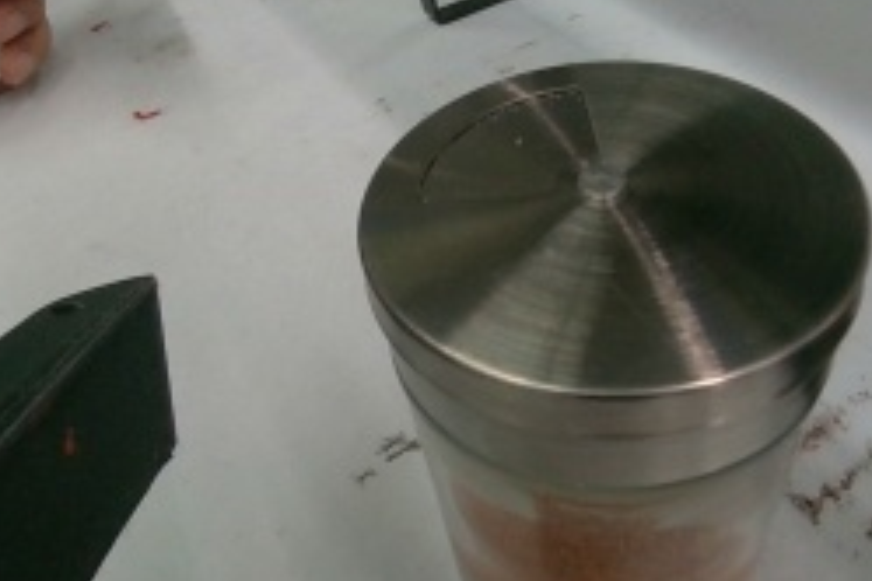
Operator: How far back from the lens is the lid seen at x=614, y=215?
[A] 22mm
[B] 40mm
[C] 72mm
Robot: C
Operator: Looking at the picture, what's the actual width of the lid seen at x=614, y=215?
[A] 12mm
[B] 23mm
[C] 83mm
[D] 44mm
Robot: D
